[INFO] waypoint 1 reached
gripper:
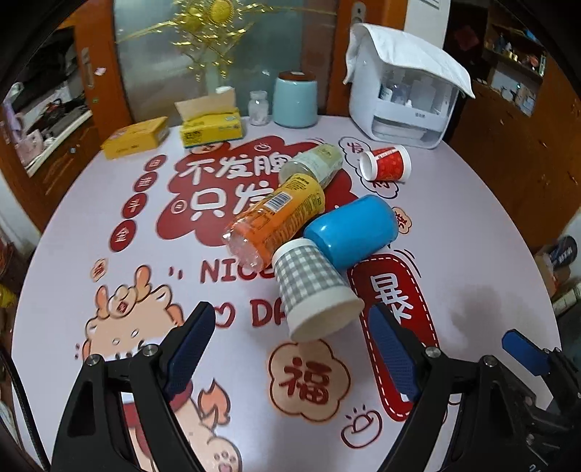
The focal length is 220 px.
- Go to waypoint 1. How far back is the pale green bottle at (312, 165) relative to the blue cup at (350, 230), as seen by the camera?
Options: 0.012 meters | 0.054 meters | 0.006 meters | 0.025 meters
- 0.054 meters
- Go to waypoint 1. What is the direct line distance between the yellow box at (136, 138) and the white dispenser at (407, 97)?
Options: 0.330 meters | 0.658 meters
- 0.658 meters
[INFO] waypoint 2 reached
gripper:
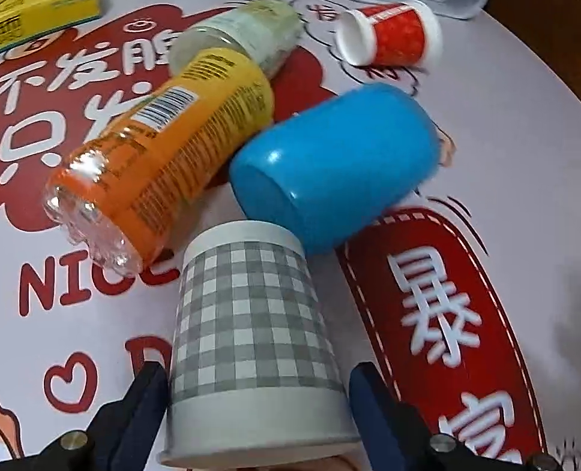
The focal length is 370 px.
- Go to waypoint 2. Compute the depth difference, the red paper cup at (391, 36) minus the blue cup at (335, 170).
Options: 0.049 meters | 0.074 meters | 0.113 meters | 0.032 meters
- 0.113 meters
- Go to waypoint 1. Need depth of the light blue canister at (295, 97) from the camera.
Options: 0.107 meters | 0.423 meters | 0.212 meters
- 0.423 meters
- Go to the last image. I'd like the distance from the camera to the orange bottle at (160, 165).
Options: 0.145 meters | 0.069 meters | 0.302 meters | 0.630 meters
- 0.145 meters
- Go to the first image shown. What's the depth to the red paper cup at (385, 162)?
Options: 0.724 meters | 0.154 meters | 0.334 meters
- 0.334 meters
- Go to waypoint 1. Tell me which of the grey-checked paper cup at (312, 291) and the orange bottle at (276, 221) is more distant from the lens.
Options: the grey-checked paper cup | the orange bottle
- the orange bottle
